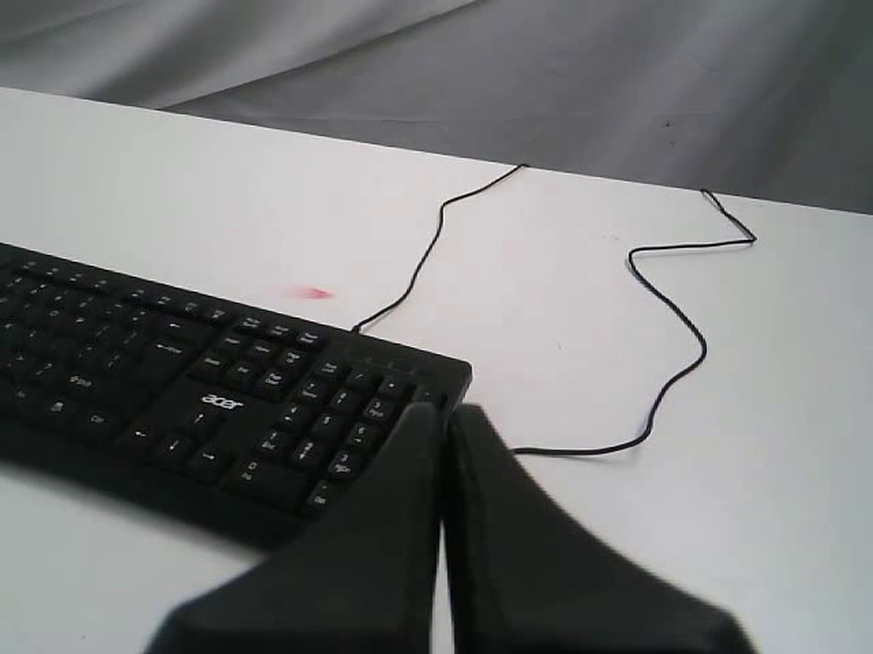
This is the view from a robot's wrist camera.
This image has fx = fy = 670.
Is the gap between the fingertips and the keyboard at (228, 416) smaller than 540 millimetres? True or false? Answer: true
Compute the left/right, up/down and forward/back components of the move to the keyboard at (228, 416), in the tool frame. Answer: 103 millimetres left, then 100 millimetres down, then 198 millimetres forward
